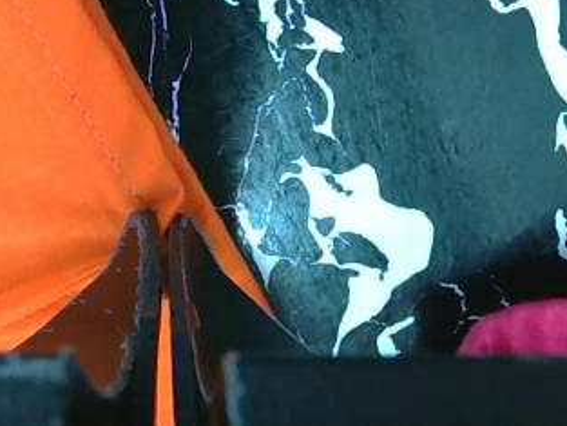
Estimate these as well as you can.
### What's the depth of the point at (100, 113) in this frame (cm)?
13.3 centimeters

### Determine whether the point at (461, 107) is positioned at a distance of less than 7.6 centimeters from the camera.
No

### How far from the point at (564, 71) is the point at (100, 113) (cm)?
10.0 centimeters

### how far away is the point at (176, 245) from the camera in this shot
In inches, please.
4.9 inches

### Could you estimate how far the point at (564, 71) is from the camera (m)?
0.162 meters

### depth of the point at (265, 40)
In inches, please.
5.7 inches

